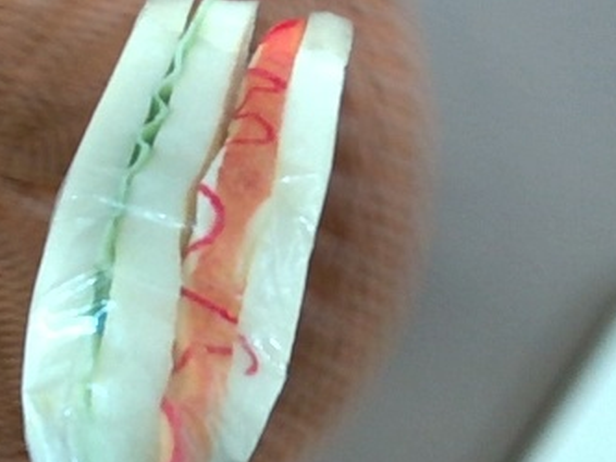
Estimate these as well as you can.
Find the distance between the spot at (356,315) and the camera. Answer in a sentence.

The range from the camera to the spot at (356,315) is 0.23 m.

Less than 0.2 m between the lens and the spot at (241,56)?

yes

How far is the spot at (513,342) from the spot at (387,313)? Answer in a sentence.

A straight line from the spot at (513,342) to the spot at (387,313) would be 0.10 m long.

